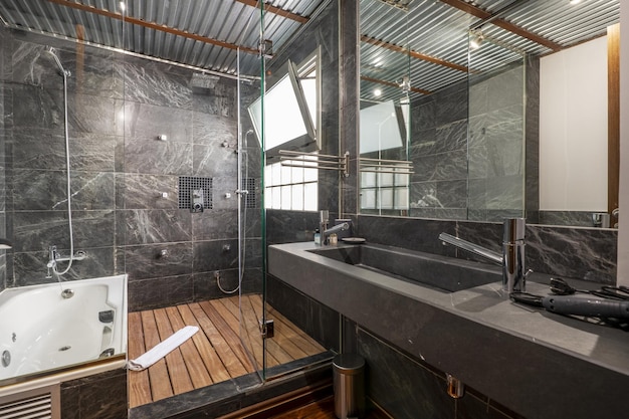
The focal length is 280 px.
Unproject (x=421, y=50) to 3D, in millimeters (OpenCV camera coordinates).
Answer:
(593, -880, 1541)

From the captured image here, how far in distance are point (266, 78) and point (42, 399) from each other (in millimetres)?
1966

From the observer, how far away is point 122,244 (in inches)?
111

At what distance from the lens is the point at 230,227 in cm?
332

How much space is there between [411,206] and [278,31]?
1.52m

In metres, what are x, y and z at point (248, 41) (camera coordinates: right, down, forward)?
(-0.51, -1.31, 2.17)

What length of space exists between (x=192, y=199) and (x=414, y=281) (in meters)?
2.76

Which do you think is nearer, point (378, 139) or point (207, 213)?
point (378, 139)

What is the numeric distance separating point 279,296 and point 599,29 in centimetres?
188

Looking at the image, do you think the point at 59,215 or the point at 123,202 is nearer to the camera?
the point at 59,215

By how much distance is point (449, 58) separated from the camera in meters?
1.39

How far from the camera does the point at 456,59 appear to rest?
135 centimetres

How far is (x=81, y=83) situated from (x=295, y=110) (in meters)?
1.98

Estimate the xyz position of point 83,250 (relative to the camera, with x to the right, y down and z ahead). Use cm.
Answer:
(-197, 35, 237)

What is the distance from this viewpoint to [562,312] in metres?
0.61

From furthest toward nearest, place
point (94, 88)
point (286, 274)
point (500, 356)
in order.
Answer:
point (94, 88) > point (286, 274) > point (500, 356)

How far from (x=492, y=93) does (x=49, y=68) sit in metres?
3.20

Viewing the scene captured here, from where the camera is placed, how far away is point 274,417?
1.54m

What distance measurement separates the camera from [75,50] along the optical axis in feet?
7.84

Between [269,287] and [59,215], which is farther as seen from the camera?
[59,215]

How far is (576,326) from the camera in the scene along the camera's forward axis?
21.9 inches

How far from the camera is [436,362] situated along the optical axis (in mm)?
656

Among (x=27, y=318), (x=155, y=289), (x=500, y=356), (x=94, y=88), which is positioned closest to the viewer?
(x=500, y=356)
